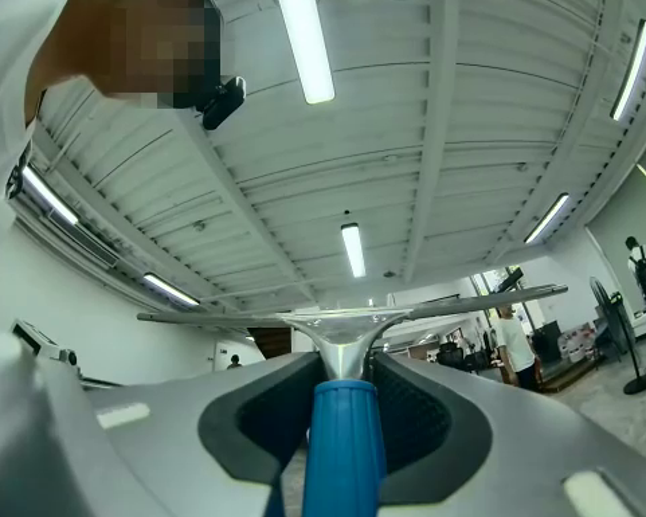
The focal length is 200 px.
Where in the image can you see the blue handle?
(337, 470)

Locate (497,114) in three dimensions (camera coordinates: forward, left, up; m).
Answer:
(1.221, -1.565, 1.348)

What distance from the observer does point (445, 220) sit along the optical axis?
2504 millimetres

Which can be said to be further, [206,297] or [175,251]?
[206,297]

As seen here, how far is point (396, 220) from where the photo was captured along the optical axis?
2.485m

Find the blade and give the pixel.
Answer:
(458, 306)

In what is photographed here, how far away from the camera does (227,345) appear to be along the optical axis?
5247 mm

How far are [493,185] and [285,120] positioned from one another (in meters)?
2.494

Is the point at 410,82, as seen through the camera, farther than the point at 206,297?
No

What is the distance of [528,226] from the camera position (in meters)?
2.514

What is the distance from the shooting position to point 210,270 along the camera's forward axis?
3280mm

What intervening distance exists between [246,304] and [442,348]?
13.748ft

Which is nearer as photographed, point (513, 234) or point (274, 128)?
point (274, 128)

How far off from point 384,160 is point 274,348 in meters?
5.065

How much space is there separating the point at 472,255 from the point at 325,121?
3.695 metres

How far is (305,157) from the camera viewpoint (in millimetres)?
1718

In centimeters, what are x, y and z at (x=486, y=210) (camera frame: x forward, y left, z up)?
(231.7, -232.7, 70.3)

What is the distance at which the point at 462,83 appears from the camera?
3.530ft

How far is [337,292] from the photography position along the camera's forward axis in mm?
4104
